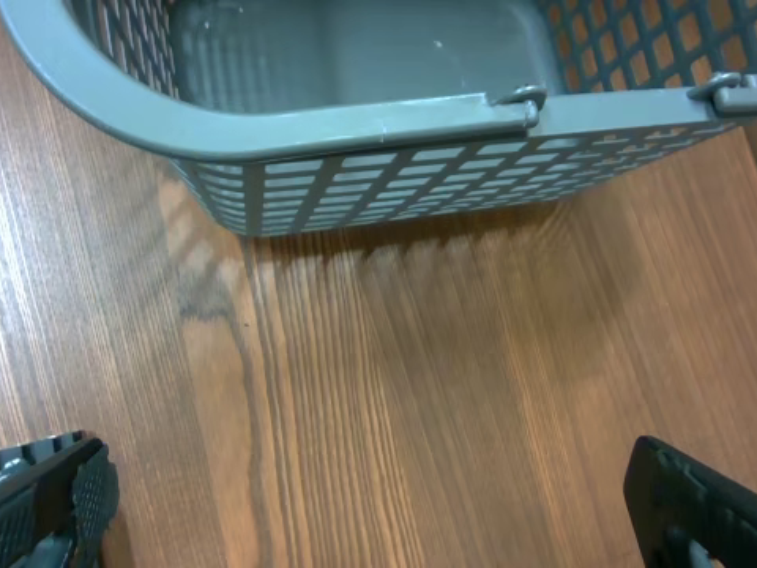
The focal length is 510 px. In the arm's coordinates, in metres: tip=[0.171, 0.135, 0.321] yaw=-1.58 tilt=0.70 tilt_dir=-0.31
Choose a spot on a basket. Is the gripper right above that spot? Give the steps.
Basket: at (341, 112)
Going straight down, the gripper lands at: (270, 410)
Error right in the image ≈ 0.004 m
Error up in the image ≈ 0.106 m
Image right, in the arm's axes = (cos(yaw), sin(yaw)) = (cos(-1.58), sin(-1.58)) = (-0.009, -1.000)
Image up, in the arm's axes = (-sin(yaw), cos(yaw)) = (1.000, -0.009)
Move = error right · image right + error up · image up = 0.004 · (-0.009, -1.000) + 0.106 · (1.000, -0.009) = (0.106, -0.005) m
New position = tip + move = (0.171, 0.135) + (0.106, -0.005) = (0.277, 0.130) m
Distance to move = √(0.106² + (-0.005)²) = 0.106 m
Lined up (within 0.02 m)? 0.106 ≥ 0.02, so no
